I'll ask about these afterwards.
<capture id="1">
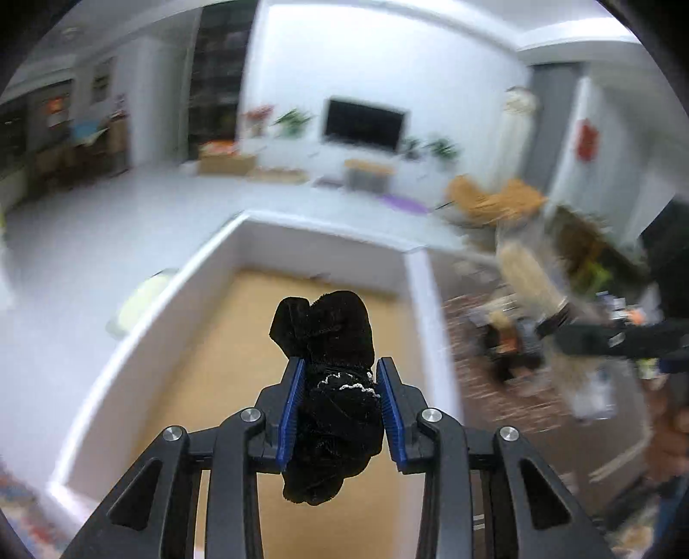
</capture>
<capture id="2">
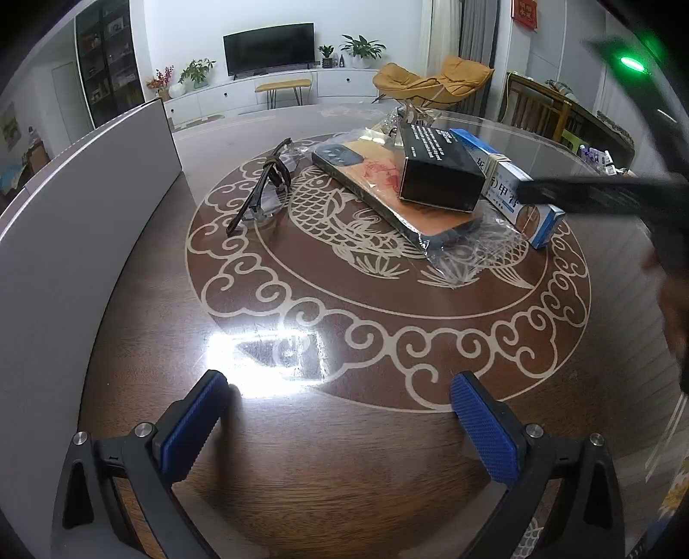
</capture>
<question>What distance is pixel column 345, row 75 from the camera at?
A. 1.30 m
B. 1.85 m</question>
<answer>B</answer>
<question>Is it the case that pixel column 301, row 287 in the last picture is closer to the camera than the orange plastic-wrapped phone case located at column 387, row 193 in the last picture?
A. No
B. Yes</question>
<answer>B</answer>
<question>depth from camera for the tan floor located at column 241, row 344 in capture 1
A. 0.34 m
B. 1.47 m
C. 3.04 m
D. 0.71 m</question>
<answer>A</answer>
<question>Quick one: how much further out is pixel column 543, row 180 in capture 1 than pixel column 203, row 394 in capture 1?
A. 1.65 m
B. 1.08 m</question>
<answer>A</answer>
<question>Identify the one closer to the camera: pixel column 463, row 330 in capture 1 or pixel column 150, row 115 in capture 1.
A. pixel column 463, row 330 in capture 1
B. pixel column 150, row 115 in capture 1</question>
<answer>A</answer>
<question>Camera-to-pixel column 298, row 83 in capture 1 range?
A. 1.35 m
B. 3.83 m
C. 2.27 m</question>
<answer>C</answer>
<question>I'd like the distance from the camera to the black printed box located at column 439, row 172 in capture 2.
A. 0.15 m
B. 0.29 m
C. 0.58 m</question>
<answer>A</answer>
